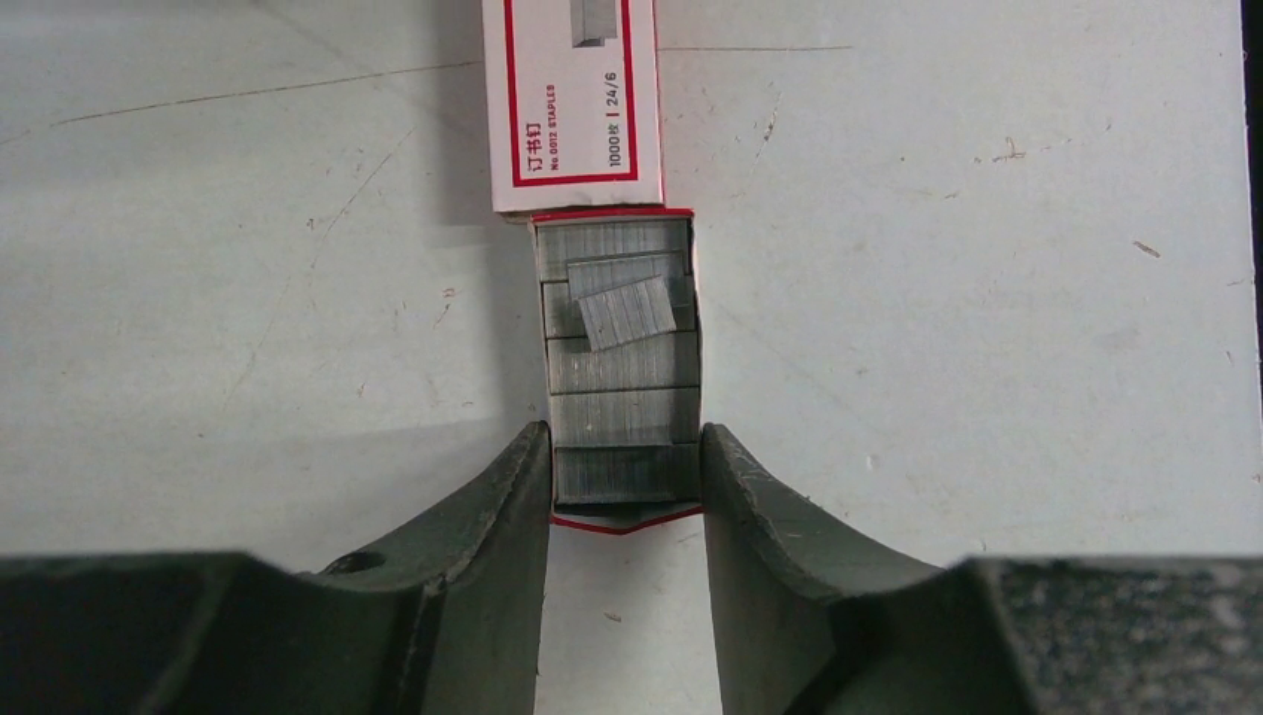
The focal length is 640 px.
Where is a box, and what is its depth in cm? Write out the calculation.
Location: (568, 48)
Endpoints: (488, 107), (656, 99)
Size in pixels = √((656 - 488)² + (107 - 99)²) = 168 px
True size ≈ 3.6 cm
Distance = focal length · true size / size in pixels = 640 · 3.6 / 168 = 13.7 cm
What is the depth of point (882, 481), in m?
0.15
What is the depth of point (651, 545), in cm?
15.4
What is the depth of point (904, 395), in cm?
15.4
